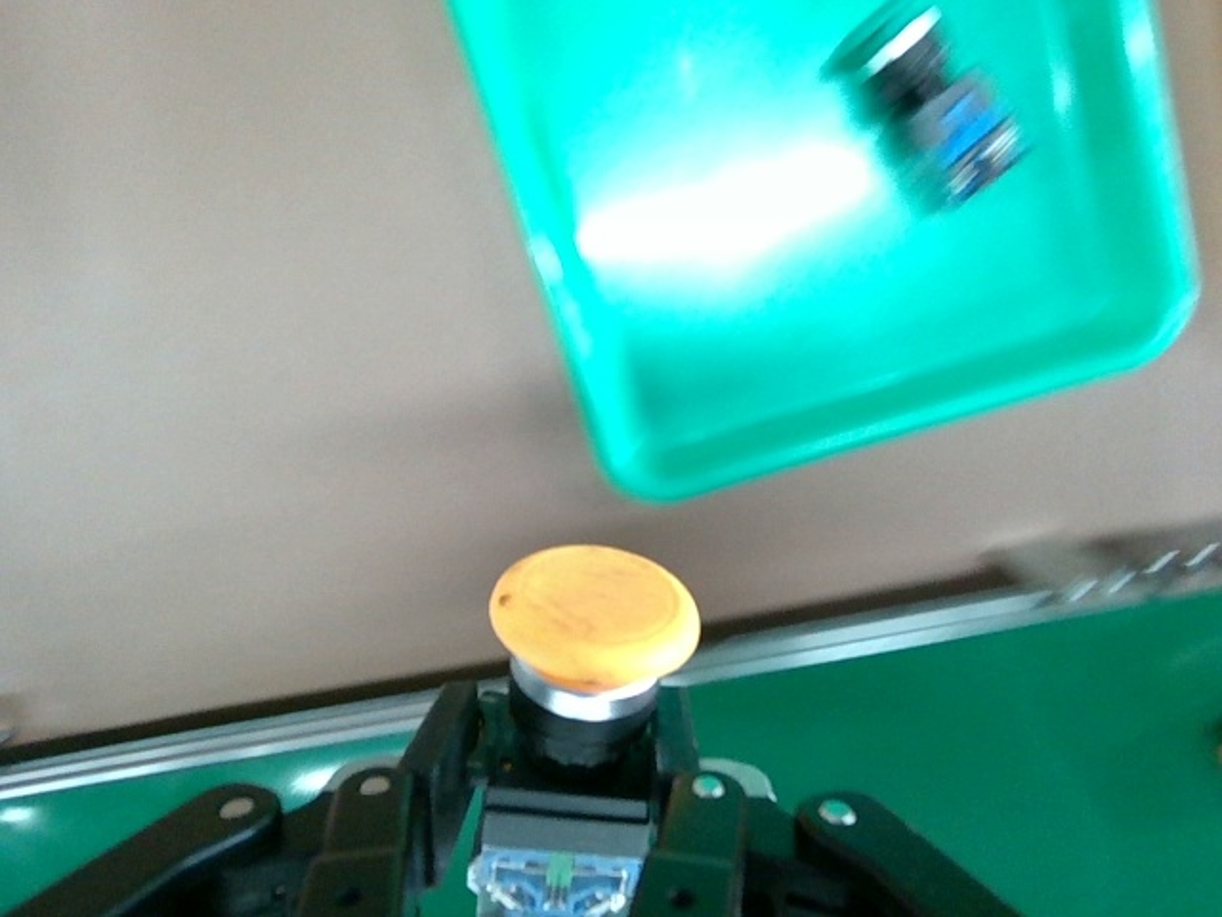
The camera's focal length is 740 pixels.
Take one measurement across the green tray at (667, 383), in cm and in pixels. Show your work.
Real span ≈ 25.6 cm
Edge pixels: (530, 260), (1165, 78)
Span in the image = √((1165 - 530)² + (260 - 78)²) = 661 px
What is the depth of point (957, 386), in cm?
32.0
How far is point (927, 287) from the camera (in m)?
0.325
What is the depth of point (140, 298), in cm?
35.7
